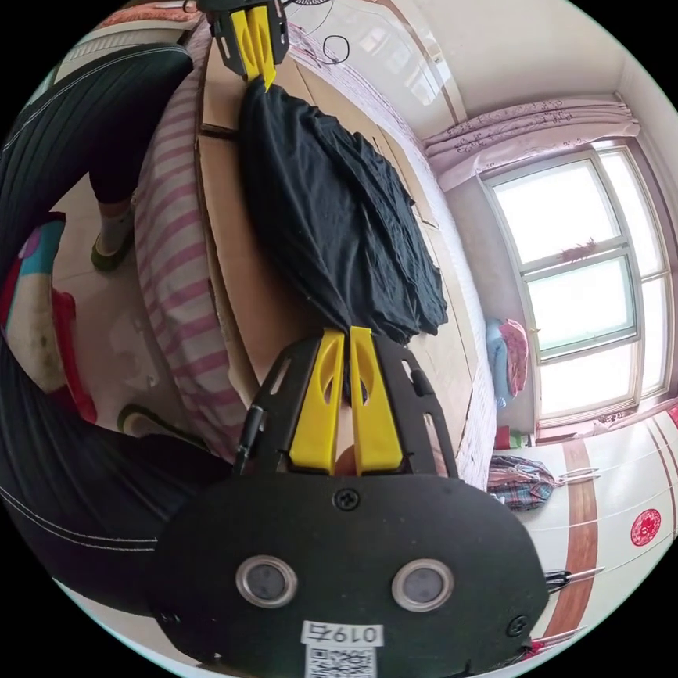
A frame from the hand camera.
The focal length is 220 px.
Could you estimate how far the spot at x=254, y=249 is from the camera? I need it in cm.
About 22.1 cm from the camera.
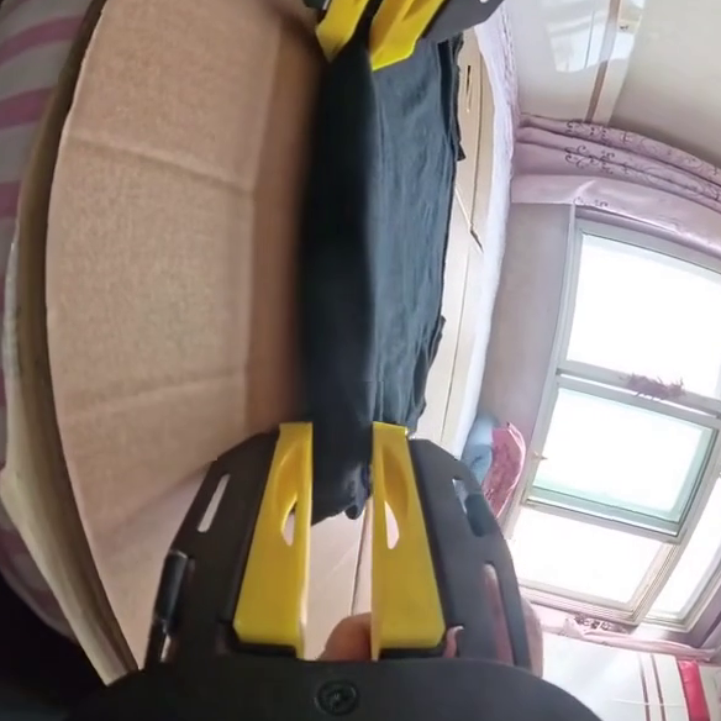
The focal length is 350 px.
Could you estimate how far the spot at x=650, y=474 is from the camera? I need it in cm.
About 257.1 cm from the camera.
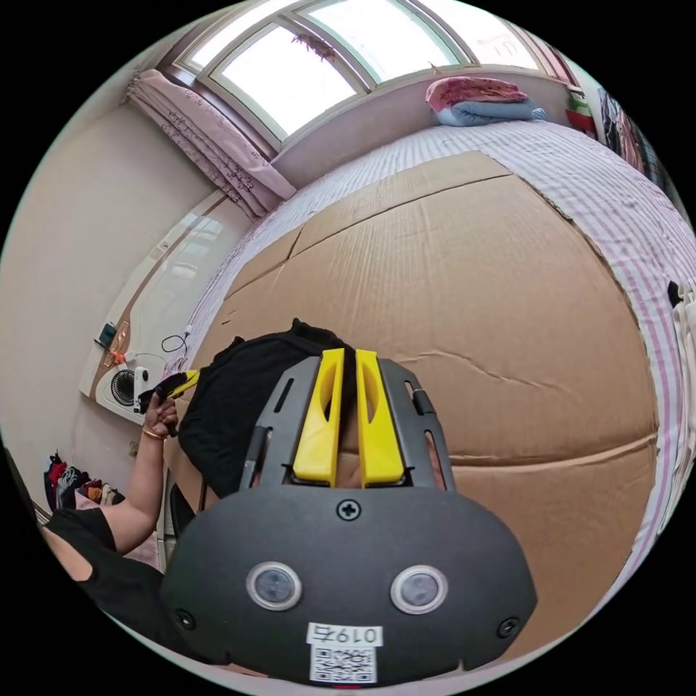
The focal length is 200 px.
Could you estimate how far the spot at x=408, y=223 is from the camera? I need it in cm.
About 42.9 cm from the camera.
